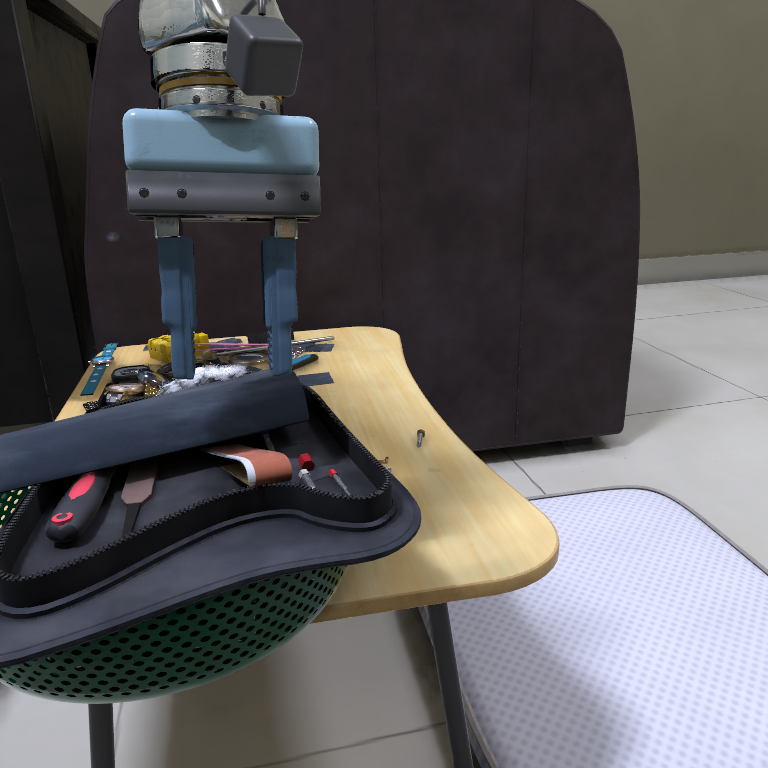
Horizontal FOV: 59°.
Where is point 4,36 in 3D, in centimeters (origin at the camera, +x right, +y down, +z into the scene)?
(-48.4, -44.3, 86.2)

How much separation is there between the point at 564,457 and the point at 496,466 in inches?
4.89

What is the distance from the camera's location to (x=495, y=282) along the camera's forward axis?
1037 millimetres

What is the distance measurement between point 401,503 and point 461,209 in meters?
0.707

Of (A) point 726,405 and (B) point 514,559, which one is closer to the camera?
(B) point 514,559

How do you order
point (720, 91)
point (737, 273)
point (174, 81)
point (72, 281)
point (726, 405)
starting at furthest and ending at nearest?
point (737, 273) → point (720, 91) → point (726, 405) → point (72, 281) → point (174, 81)

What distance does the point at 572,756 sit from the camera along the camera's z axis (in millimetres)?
556

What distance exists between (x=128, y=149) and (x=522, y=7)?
2.524 ft

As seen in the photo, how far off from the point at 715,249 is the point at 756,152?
339 mm

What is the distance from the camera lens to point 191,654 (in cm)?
32.6

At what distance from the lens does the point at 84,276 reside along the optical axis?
1159mm

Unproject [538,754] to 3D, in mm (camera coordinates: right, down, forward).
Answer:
(128, 307, 560)

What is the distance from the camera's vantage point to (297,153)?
1.128ft

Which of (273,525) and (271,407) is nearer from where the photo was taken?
(273,525)

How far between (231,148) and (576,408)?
0.916 metres

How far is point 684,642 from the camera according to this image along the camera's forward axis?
2.193 feet

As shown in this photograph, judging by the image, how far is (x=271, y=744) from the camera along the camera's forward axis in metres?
0.637

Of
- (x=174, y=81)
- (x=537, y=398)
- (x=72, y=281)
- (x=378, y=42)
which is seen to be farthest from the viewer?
(x=537, y=398)

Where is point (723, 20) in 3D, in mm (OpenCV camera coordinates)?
(1070, -1146, 2130)

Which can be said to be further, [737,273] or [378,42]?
[737,273]

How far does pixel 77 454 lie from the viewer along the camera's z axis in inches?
14.52

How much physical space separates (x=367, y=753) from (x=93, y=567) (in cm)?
43.3

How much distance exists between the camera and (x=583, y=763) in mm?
550
